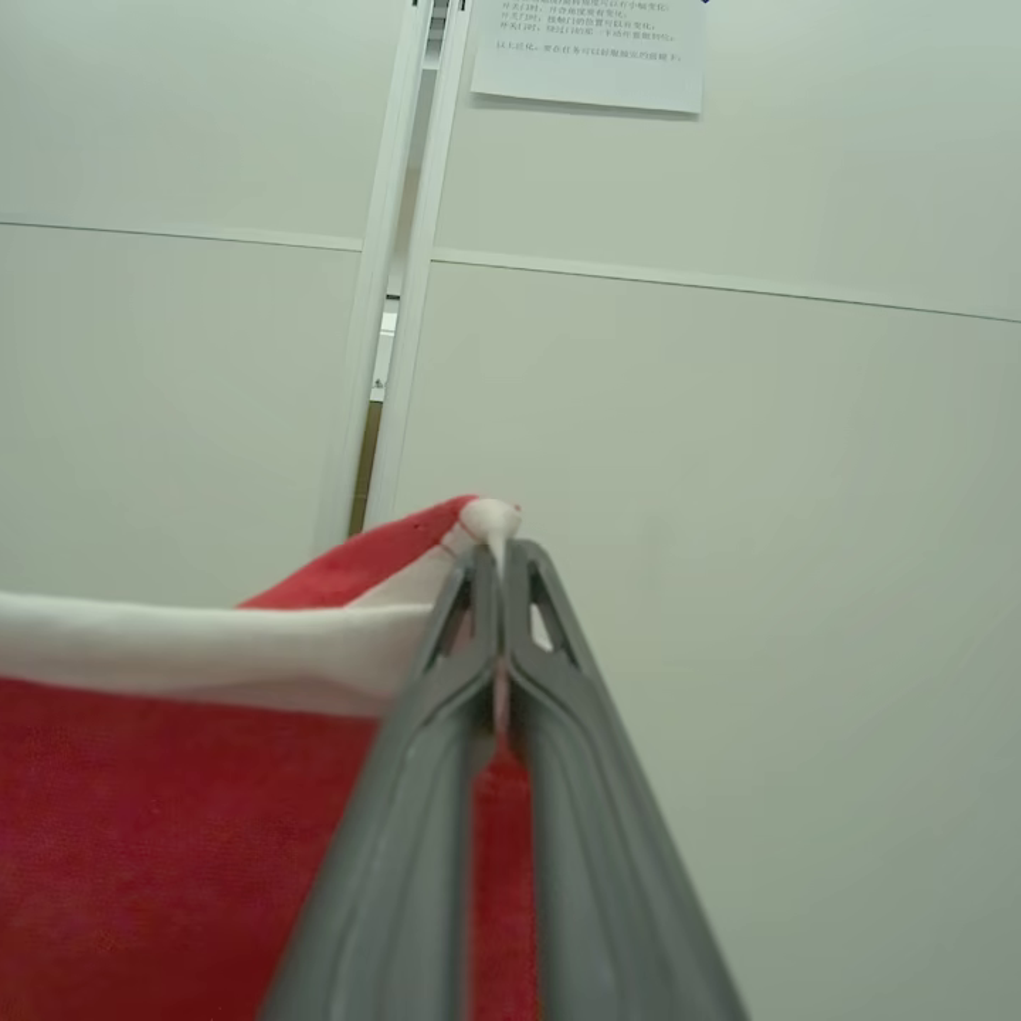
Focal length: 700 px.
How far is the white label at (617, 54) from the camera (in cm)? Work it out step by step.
True size ≈ 32.2 cm
Opposite edges: (479, 52), (703, 56)
Apparent size = √((703 − 479)² + (56 − 52)²) = 224 px
Distance from the camera = focal length × true size / apparent size = 700 × 32.2 / 224 = 100.6 cm
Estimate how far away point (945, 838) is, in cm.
72.8
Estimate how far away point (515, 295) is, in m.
0.91
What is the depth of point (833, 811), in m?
0.74
